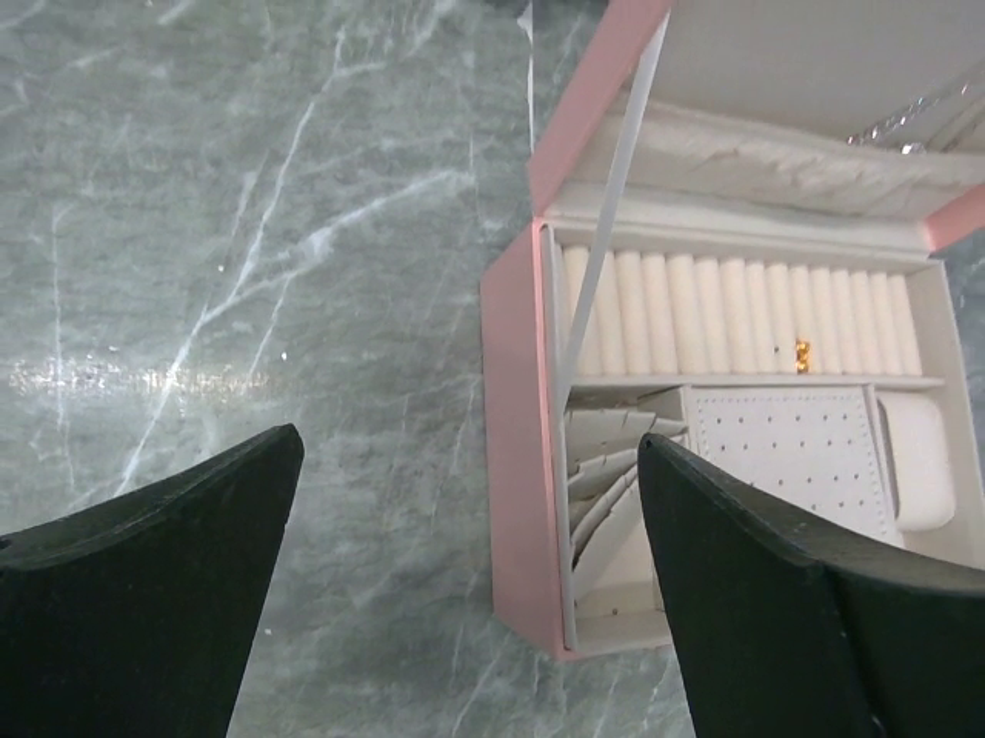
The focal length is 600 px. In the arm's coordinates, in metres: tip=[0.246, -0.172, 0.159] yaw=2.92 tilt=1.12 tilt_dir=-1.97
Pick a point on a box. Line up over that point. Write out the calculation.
Box: pixel (741, 208)
Where the gripper would land: (372, 469)
Gap right in the picture ≈ 0.152 m
Gap up in the picture ≈ 0.123 m
Picture right, in the arm's axes = (cos(yaw), sin(yaw)) = (cos(2.92), sin(2.92)) = (-0.976, 0.220)
Picture up, in the arm's axes = (-sin(yaw), cos(yaw)) = (-0.220, -0.976)
Move = gap right × picture right + gap up × picture up = 0.152 × (-0.976, 0.220) + 0.123 × (-0.220, -0.976) = (-0.175, -0.087) m
Target = tip + move = (0.246, -0.172) + (-0.175, -0.087) = (0.071, -0.259) m
Length of the move = √((-0.175)² + (-0.087)²) = 0.195 m
Lined up already (within 0.02 m)? 0.195 ≥ 0.02, so no
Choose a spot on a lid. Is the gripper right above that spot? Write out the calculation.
Lid: pixel (764, 88)
Where the gripper would land: (372, 469)
Gap right in the picture ≈ 0.108 m
Gap up in the picture ≈ 0.132 m
Picture right, in the arm's axes = (cos(yaw), sin(yaw)) = (cos(2.92), sin(2.92)) = (-0.976, 0.220)
Picture up, in the arm's axes = (-sin(yaw), cos(yaw)) = (-0.220, -0.976)
Move = gap right × picture right + gap up × picture up = 0.108 × (-0.976, 0.220) + 0.132 × (-0.220, -0.976) = (-0.134, -0.105) m
Target = tip + move = (0.246, -0.172) + (-0.134, -0.105) = (0.112, -0.277) m
Length of the move = √((-0.134)² + (-0.105)²) = 0.170 m
Lined up (within 0.02 m)? 0.170 ≥ 0.02, so no
